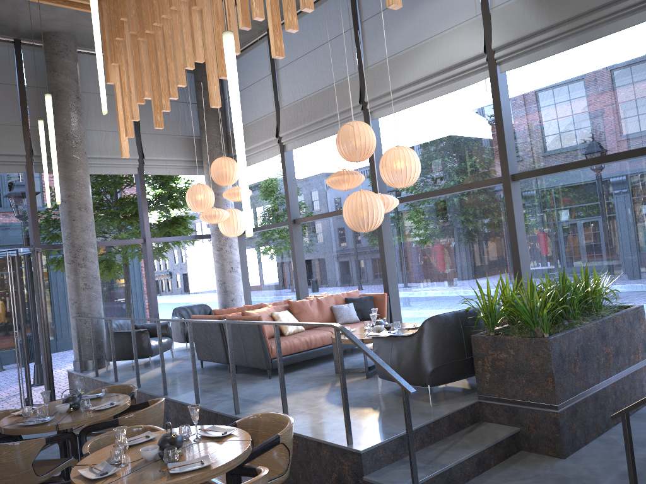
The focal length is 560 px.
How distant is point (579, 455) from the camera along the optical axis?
165 inches

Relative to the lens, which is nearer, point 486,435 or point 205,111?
point 486,435

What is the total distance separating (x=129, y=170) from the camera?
9944 mm

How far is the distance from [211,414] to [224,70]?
341cm

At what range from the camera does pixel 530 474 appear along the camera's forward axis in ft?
13.0

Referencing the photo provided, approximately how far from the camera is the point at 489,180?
661cm

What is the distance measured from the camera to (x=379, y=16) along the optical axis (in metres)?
7.71

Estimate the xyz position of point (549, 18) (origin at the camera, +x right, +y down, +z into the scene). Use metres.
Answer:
(2.37, -2.33, 5.84)

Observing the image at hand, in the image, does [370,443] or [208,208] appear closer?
[370,443]

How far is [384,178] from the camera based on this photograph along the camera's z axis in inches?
249

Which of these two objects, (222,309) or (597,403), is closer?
(597,403)

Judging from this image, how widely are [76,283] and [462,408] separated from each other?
257 inches

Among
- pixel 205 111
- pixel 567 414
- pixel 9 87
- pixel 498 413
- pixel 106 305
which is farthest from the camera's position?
pixel 106 305

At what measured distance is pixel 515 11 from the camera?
617cm

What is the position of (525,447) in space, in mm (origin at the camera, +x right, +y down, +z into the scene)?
(1588, 1618, 4395)

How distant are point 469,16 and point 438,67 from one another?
0.67m

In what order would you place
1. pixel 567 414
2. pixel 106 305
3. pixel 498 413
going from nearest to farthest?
pixel 567 414 → pixel 498 413 → pixel 106 305

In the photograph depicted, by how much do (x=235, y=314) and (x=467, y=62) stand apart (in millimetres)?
4197

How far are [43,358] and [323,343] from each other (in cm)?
483

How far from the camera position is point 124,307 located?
59.7ft

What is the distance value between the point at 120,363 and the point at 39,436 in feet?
6.52

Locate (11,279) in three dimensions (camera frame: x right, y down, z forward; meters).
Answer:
(-4.41, 0.53, 7.92)

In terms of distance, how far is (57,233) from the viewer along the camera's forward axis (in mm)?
10891
